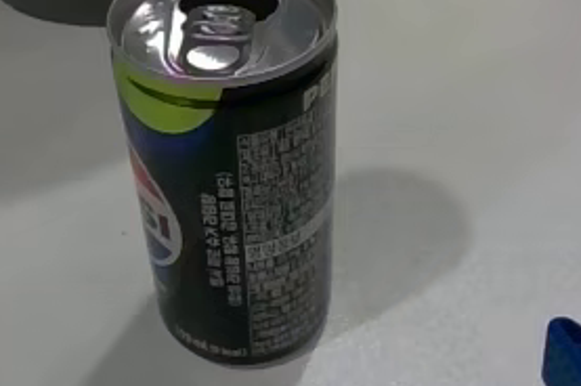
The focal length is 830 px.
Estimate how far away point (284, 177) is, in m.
0.190
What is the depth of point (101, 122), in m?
0.323
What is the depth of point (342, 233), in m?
0.274
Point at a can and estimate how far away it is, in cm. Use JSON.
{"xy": [227, 97], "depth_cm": 17.2}
